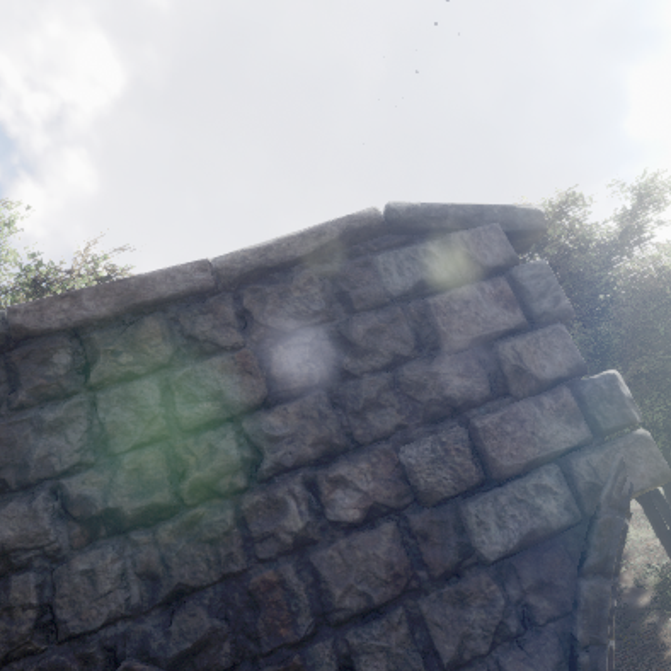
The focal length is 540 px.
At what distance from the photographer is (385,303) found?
3.65 metres

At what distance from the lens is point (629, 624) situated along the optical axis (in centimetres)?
1306

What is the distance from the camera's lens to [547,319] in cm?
364

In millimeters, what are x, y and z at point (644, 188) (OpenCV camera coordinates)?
(7243, -3436, 11914)

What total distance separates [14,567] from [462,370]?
267 cm

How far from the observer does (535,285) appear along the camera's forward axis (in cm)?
371

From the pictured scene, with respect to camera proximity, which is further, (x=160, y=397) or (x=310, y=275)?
(x=310, y=275)

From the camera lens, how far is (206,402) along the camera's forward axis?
3.36 meters

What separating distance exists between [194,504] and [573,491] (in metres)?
2.20

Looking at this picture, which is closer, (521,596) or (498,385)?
(521,596)

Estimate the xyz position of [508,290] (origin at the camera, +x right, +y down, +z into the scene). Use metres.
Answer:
(1.22, -0.32, 3.68)

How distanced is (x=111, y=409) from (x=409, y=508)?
1818 millimetres

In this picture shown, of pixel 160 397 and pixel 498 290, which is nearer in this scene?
pixel 160 397

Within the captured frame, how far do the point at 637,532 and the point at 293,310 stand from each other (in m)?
19.6

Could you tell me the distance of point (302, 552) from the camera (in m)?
3.07

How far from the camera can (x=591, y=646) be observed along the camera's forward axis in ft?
9.46

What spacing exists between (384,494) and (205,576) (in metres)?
1.03

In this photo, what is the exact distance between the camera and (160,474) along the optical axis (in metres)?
3.21

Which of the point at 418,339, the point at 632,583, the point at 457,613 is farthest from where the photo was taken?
the point at 632,583

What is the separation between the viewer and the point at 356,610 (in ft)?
9.76

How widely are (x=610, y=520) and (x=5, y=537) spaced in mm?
3308

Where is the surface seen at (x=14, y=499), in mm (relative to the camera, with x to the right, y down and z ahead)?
(-1686, 864, 3137)

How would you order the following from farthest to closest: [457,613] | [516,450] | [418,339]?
[418,339] → [516,450] → [457,613]
